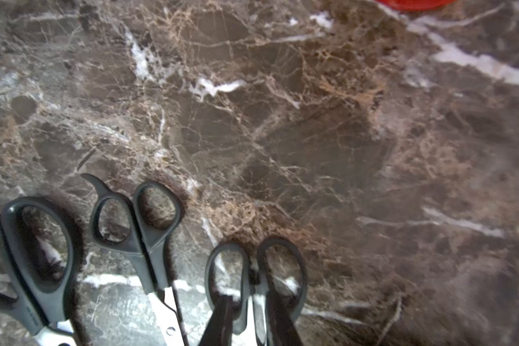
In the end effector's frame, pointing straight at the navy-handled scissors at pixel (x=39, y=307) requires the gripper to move down.
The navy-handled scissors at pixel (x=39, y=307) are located 13 cm from the end effector's fingertips.
